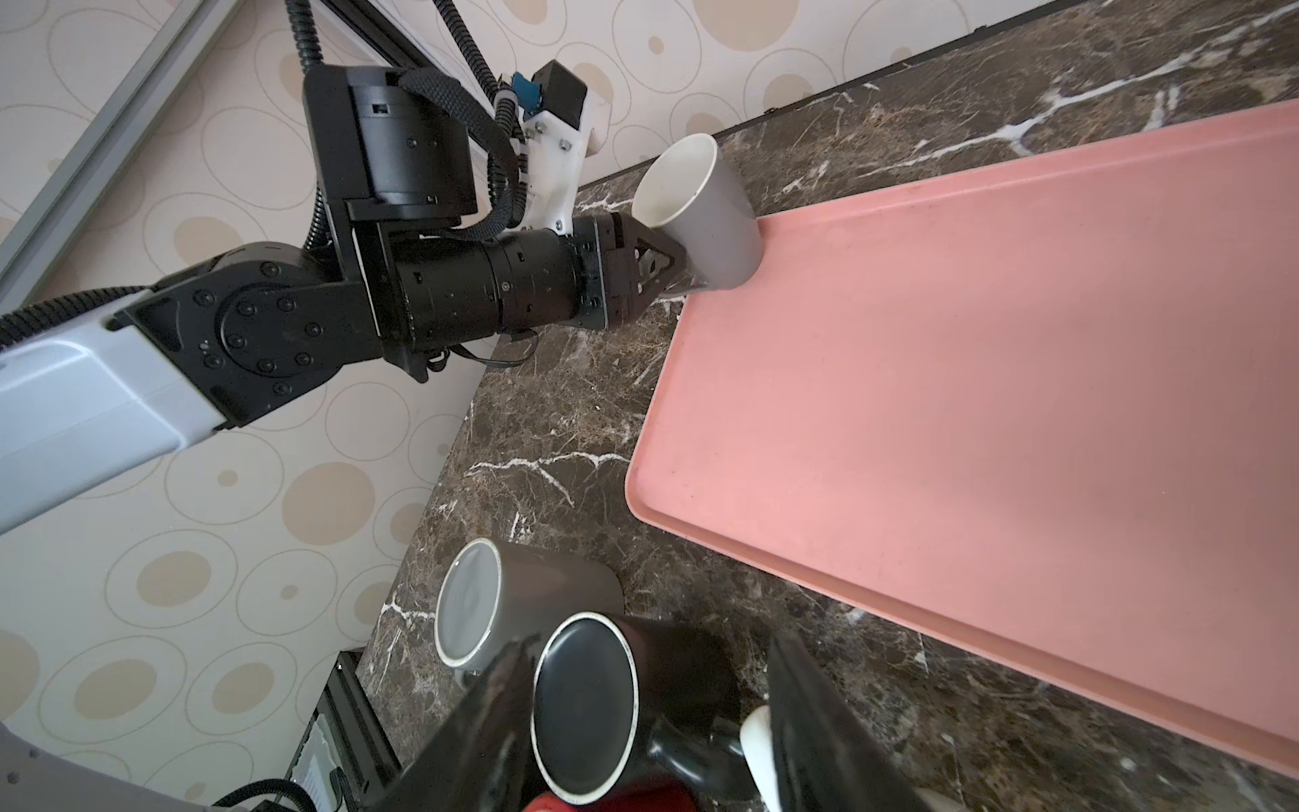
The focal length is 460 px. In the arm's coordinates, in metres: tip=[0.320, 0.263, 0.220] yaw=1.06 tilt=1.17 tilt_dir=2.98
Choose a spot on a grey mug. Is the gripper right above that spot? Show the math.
Grey mug: pixel (468, 603)
Spot straight below the gripper: (903, 691)
Error right in the picture ≈ -0.224 m
Error up in the picture ≈ 0.050 m
Picture right, in the arm's axes = (cos(yaw), sin(yaw)) = (cos(1.06), sin(1.06)) = (0.489, 0.872)
Picture up, in the arm's axes = (-sin(yaw), cos(yaw)) = (-0.872, 0.489)
Move = error right × picture right + error up × picture up = -0.224 × (0.489, 0.872) + 0.050 × (-0.872, 0.489) = (-0.153, -0.171) m
New position = tip + move = (0.320, 0.263) + (-0.153, -0.171) = (0.167, 0.092) m
Length of the move = √((-0.153)² + (-0.171)²) = 0.229 m
Lined up (within 0.02 m)? 0.229 ≥ 0.02, so no
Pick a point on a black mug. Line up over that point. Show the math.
Black mug: pixel (583, 708)
Spot straight below the gripper: (903, 691)
Error right in the picture ≈ -0.135 m
Error up in the picture ≈ -0.005 m
Picture right, in the arm's axes = (cos(yaw), sin(yaw)) = (cos(1.06), sin(1.06)) = (0.489, 0.872)
Picture up, in the arm's axes = (-sin(yaw), cos(yaw)) = (-0.872, 0.489)
Move = error right × picture right + error up × picture up = -0.135 × (0.489, 0.872) + (-0.005) × (-0.872, 0.489) = (-0.062, -0.120) m
New position = tip + move = (0.320, 0.263) + (-0.062, -0.120) = (0.258, 0.143) m
Length of the move = √((-0.062)² + (-0.120)²) = 0.135 m
Lined up before moving (within 0.02 m)? 0.135 ≥ 0.02, so no
